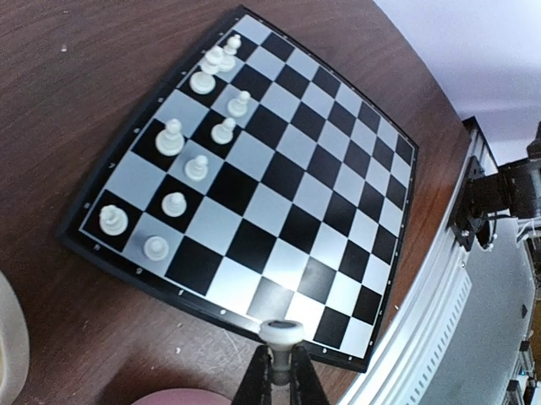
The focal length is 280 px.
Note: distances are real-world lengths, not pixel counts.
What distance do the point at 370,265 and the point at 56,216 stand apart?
0.873ft

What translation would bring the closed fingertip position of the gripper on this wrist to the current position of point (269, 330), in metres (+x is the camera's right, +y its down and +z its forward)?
(-0.004, -0.014, -0.005)

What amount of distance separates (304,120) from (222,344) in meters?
0.203

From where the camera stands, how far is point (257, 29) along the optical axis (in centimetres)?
25.1

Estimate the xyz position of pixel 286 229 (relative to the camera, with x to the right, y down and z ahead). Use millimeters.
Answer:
(6, 15, 220)

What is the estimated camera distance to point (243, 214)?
0.677 feet

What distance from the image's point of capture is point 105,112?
186 millimetres

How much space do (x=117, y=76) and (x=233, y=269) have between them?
0.185 meters

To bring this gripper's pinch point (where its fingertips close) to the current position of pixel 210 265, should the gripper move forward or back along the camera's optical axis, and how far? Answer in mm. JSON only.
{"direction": "forward", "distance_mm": 95}

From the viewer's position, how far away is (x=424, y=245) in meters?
0.326

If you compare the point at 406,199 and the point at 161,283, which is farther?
the point at 406,199

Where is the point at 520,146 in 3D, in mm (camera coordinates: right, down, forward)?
(539, -142, 464)

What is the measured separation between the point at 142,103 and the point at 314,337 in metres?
0.227

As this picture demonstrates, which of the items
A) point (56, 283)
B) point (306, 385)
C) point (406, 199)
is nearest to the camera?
point (306, 385)

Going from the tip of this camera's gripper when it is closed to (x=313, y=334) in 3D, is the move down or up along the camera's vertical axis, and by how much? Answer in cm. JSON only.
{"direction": "down", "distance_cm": 4.8}

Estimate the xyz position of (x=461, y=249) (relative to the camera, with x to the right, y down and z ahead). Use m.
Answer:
(0.282, 0.060, 0.372)

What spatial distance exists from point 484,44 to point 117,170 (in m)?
0.615

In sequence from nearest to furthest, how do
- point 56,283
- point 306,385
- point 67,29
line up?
point 306,385 → point 56,283 → point 67,29

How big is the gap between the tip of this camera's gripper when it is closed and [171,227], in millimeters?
121

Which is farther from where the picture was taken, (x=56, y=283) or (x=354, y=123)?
(x=354, y=123)

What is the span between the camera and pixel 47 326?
14.0 centimetres

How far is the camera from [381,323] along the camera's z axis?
0.820ft

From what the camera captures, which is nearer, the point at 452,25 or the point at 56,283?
the point at 56,283

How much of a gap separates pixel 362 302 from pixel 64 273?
244 millimetres

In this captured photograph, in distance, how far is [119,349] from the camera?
161 millimetres

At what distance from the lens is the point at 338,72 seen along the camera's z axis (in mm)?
316

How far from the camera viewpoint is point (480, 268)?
0.395 metres
